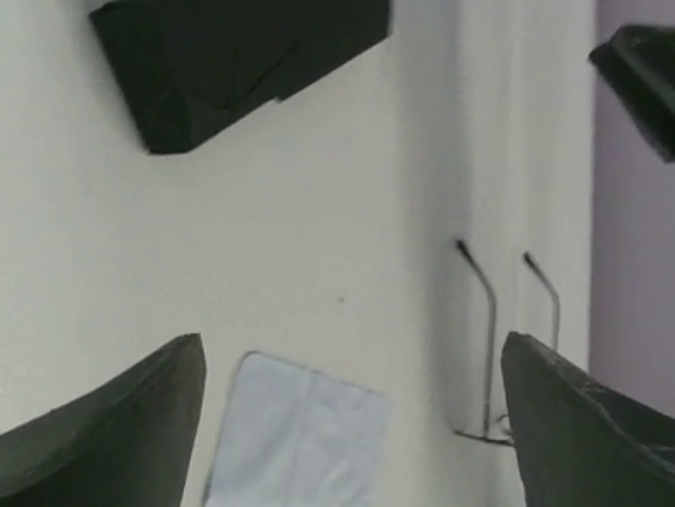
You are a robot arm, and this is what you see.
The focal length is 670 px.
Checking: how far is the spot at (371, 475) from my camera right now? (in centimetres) approx. 39.1cm
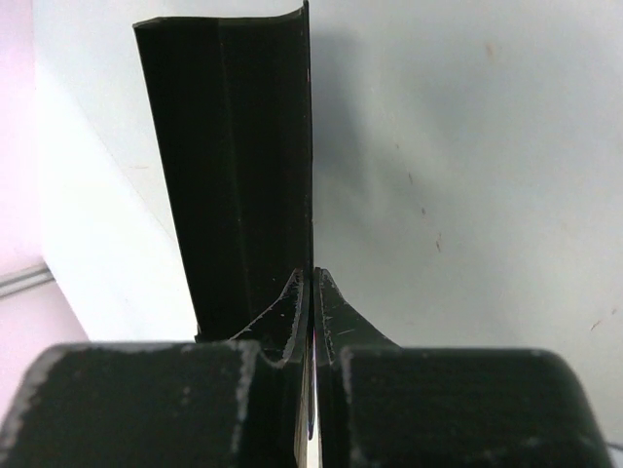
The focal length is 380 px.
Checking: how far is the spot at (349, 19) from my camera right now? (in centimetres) approx. 16.2cm
